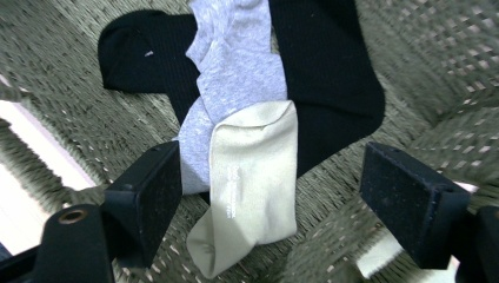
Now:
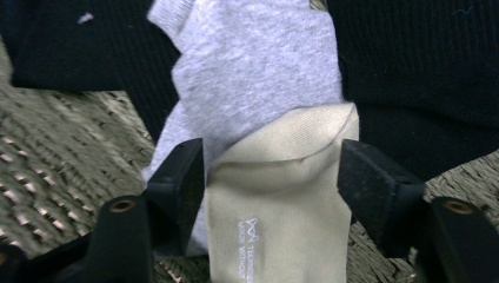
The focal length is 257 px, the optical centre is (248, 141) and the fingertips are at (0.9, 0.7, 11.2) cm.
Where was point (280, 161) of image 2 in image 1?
[250, 126]
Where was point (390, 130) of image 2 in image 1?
[315, 118]
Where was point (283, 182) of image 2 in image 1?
[252, 140]
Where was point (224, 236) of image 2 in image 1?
[219, 174]
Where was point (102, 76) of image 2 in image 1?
[155, 83]
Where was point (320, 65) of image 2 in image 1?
[275, 82]
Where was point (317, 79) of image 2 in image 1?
[273, 89]
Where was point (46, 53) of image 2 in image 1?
[125, 71]
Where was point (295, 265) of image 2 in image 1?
[261, 198]
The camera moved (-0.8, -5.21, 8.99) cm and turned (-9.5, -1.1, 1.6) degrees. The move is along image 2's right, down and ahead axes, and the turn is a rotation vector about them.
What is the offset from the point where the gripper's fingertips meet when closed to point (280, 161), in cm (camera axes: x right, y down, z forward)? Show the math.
In image 1: (250, 126)
Lens distortion: small
Without the rotation = (250, 126) rotated by (9.5, 1.1, -1.6) degrees = (254, 82)
Parallax in y = 82 - 161 = -79 px
Pixels from centre = 82 - 141 = -59 px
Depth = (focal length * move down - pixels from centre * move ahead) / parallax = (257 * (-5.21) - (-59) * 8.99) / (-79) = (-1338.97 - (-530.41)) / (-79) = -808.56 / (-79) = 10.2 cm
Right of the camera = (x - centre x) * depth / focal length = (280 - 248) * 10.2 / 257 = 1.3 cm
Down from the camera = (y - centre y) * depth / focal length = (161 - 141) * 10.2 / 257 = 0.8 cm
Offset = (right, down, depth) - fingertips = (1.3, 0.8, 10.2) - (0.9, 0.7, 11.2) = (0.4, 0.1, -1.0) cm
Would closing now pinch that exact spot? yes
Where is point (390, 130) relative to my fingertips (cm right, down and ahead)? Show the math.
In image 1: (315, 118)
Lens distortion: small
Without the rotation = (315, 118) rotated by (9.5, 1.1, -1.6) degrees = (321, 72)
Parallax in x = 321 - 390 = -69 px
Pixels from centre = 321 - 248 = 73 px
Depth = (focal length * move right - pixels from centre * move ahead) / parallax = (257 * (-0.8) - 73 * 8.99) / (-69) = (-205.6 - 656.27) / (-69) = -861.87 / (-69) = 12.5 cm
Right of the camera = (x - centre x) * depth / focal length = (390 - 248) * 12.5 / 257 = 6.9 cm
Down from the camera = (y - centre y) * depth / focal length = (130 - 141) * 12.5 / 257 = -0.5 cm
Offset = (right, down, depth) - fingertips = (6.9, -0.5, 12.5) - (0.9, 0.7, 11.2) = (6.0, -1.2, 1.3) cm
Would closing now pinch that exact spot? no
